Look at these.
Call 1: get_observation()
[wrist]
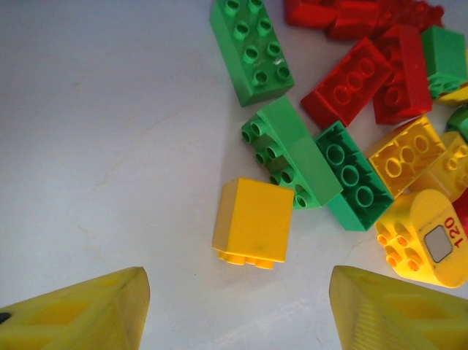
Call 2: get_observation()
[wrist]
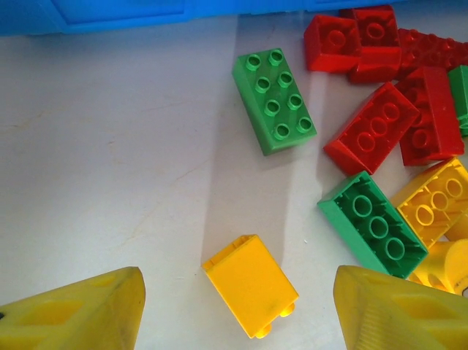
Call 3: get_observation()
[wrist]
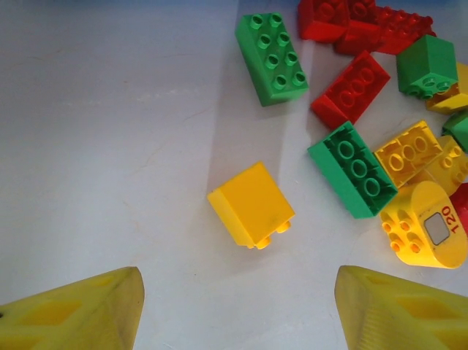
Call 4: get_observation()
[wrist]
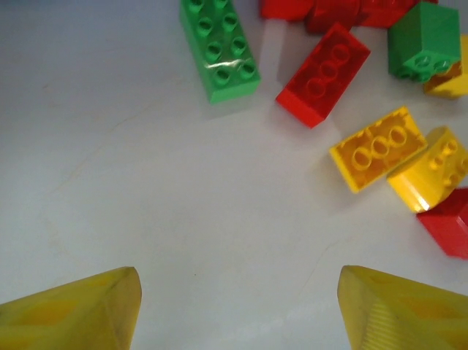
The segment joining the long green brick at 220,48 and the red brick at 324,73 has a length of 68 mm.
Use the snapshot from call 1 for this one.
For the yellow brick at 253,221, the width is 41 mm.
